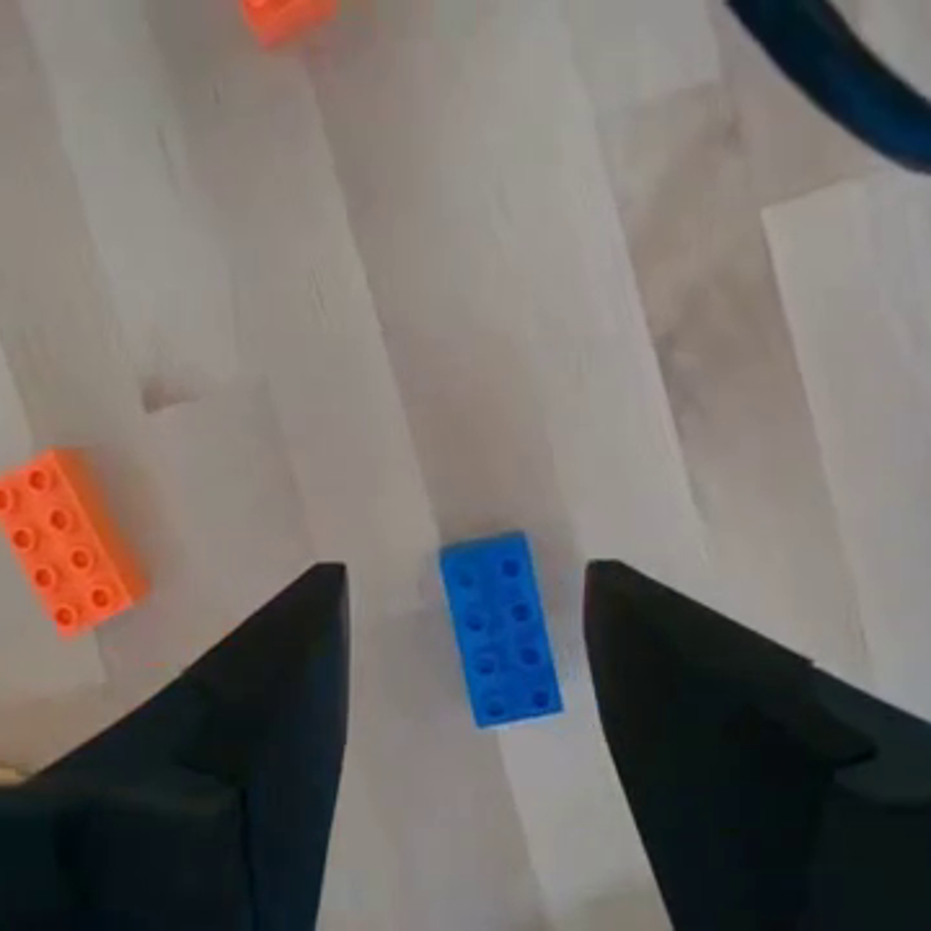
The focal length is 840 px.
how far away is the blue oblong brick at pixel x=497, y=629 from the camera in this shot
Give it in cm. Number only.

29.8

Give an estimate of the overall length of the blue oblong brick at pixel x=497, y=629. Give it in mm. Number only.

67

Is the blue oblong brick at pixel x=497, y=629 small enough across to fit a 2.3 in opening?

Yes

